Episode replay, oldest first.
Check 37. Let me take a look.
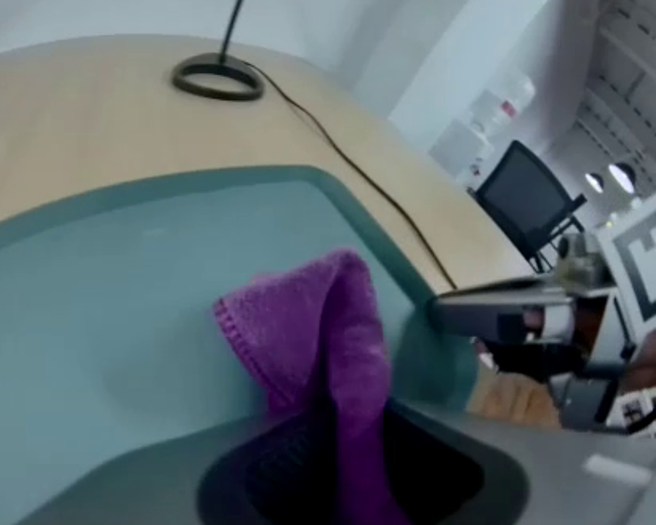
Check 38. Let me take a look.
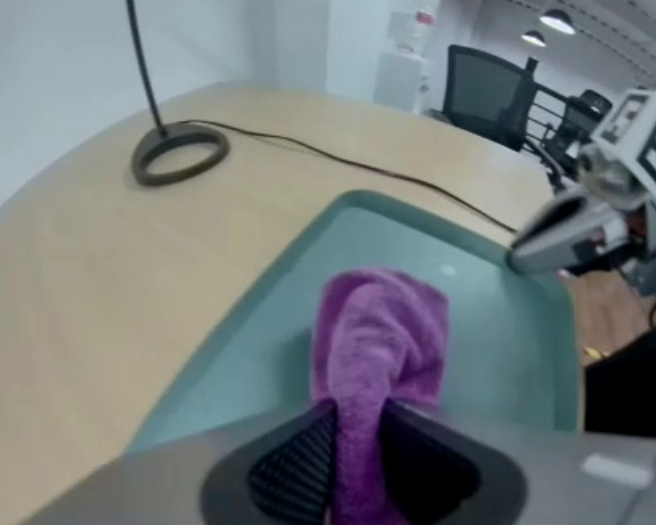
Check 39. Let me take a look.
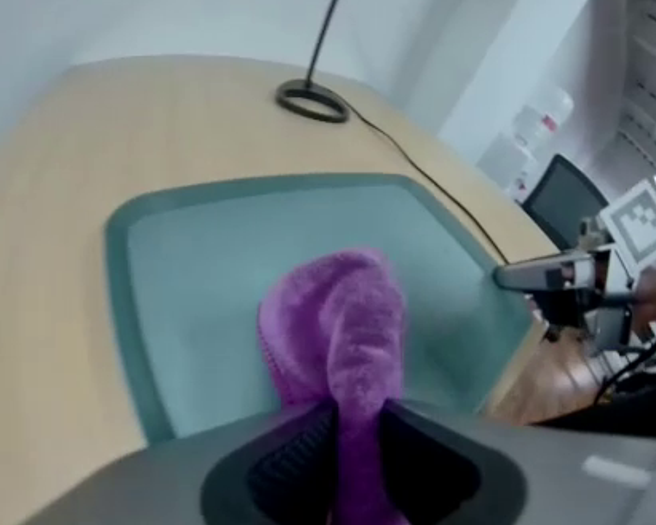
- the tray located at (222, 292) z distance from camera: 142 mm
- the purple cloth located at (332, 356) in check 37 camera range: 107 mm
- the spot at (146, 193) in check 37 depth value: 145 mm
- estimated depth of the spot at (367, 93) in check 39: 675 mm
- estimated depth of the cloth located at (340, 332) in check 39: 119 mm
